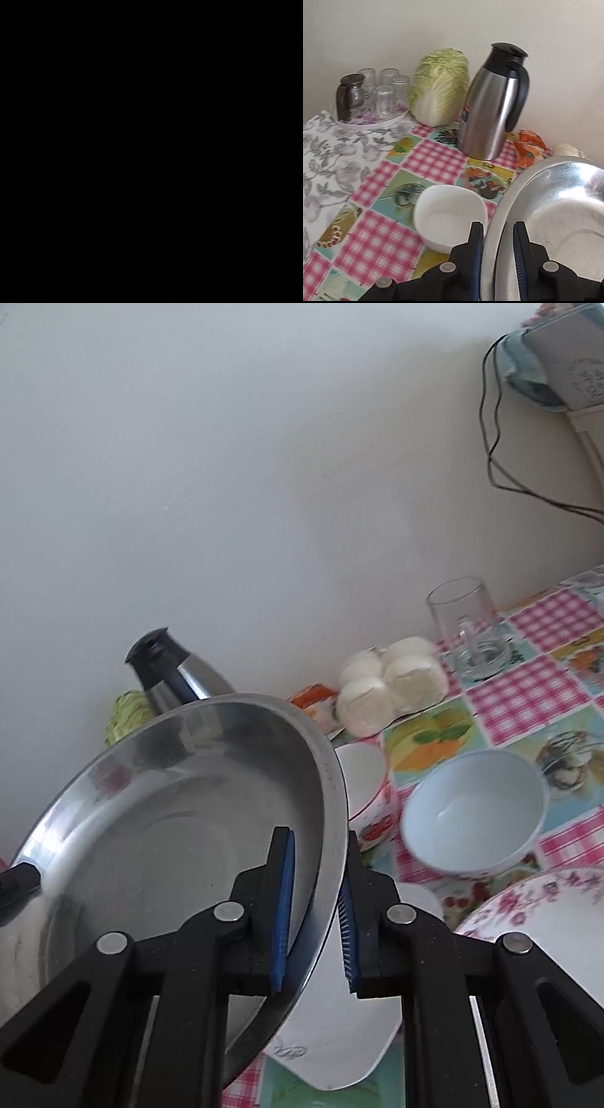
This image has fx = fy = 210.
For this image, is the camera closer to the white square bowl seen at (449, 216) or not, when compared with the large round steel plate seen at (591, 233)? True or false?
False.
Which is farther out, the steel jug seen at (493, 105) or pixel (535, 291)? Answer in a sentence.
The steel jug seen at (493, 105) is further away.
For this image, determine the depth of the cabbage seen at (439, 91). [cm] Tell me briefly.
Roughly 48.5 cm from the viewpoint.
